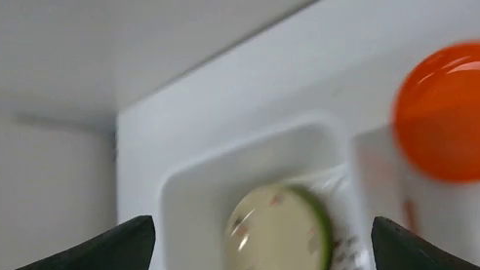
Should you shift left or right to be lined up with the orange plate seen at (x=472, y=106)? right
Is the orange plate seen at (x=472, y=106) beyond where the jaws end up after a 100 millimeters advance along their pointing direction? yes
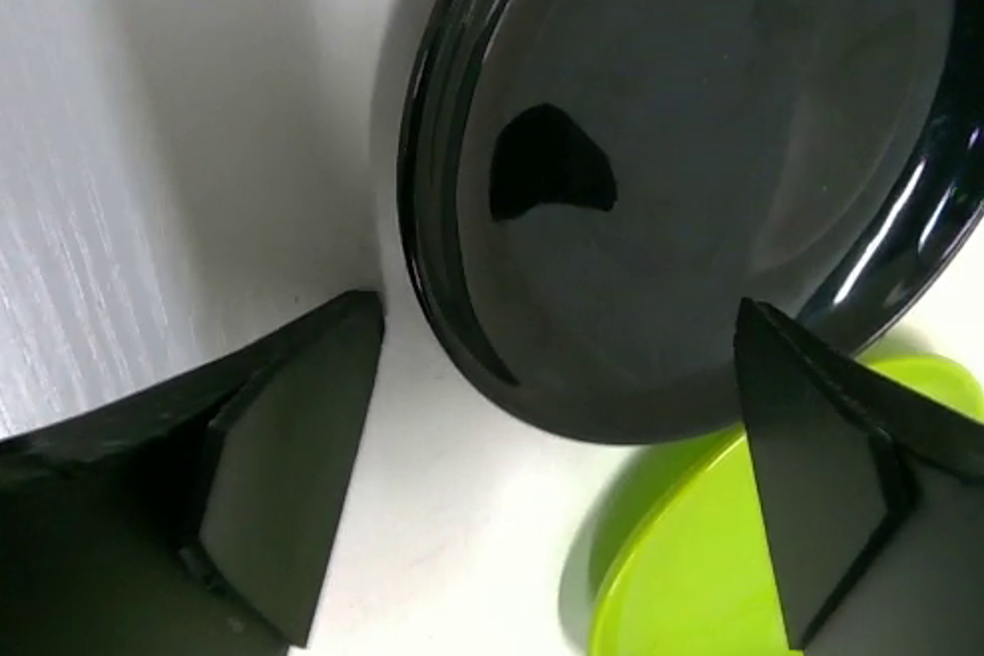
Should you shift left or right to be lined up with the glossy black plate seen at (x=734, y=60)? right
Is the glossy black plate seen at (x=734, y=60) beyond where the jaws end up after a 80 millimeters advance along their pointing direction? no
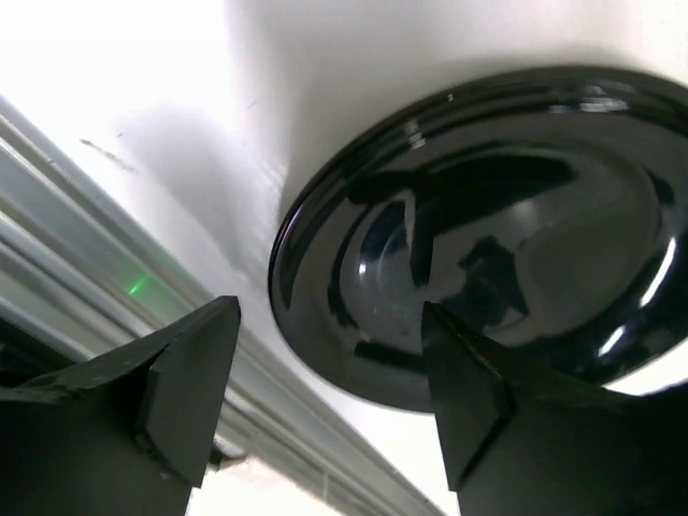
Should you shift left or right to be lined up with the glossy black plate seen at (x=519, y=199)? right
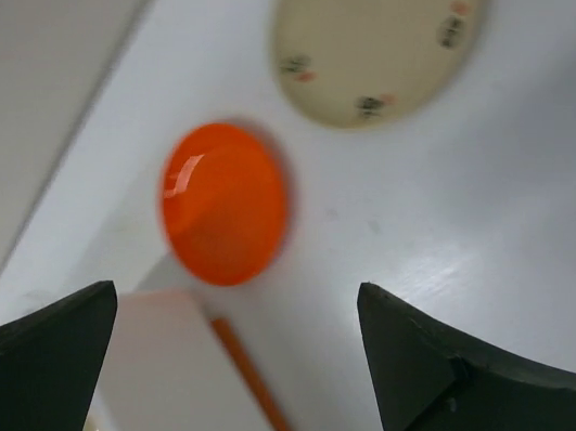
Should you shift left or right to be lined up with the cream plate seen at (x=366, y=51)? right
